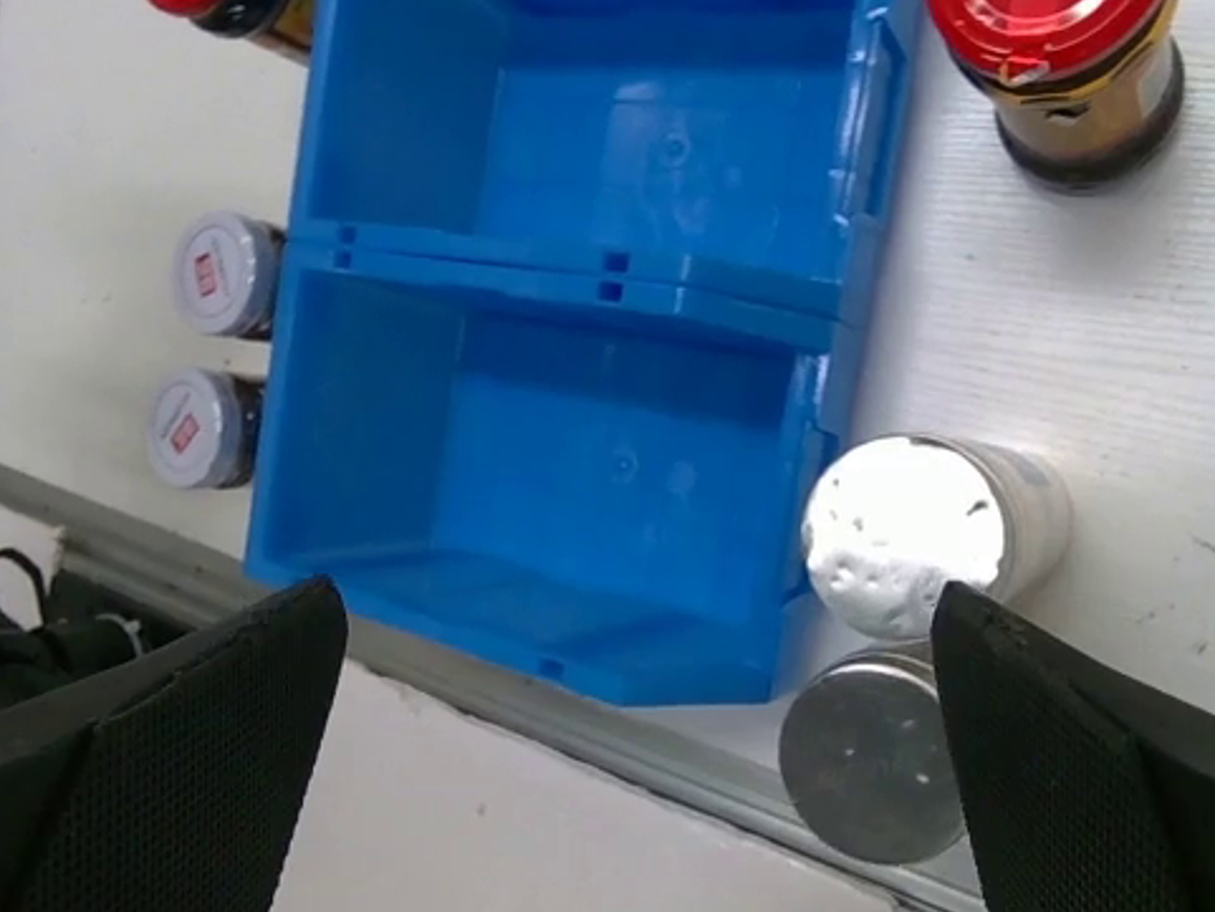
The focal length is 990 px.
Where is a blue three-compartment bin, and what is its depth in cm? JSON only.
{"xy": [607, 94], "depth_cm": 48.2}
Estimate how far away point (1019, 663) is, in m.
0.110
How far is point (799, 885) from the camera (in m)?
0.438
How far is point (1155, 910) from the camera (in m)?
0.079
